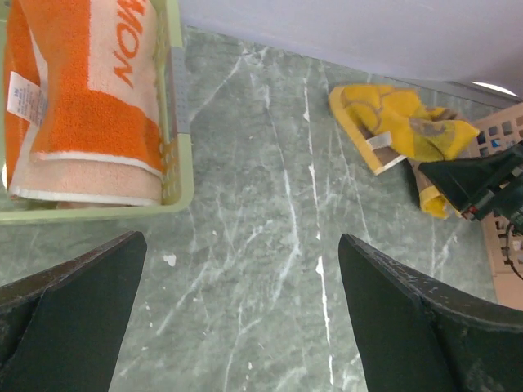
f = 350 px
How far to the left or right of where the gripper is pointing is the pale green basket at (184, 176)?
Answer: 5.1 cm to the left
Lateral shift needed to align the end effector with the orange towel at (73, 98)?
Answer: 12.3 cm to the left
How much reach is still needed along the approach axis to get level with the pale green basket at (184, 176)?
Answer: about 11.0 cm
How far must the end effector move forward until its tips are level with the orange towel at (73, 98)?
Answer: about 12.8 cm
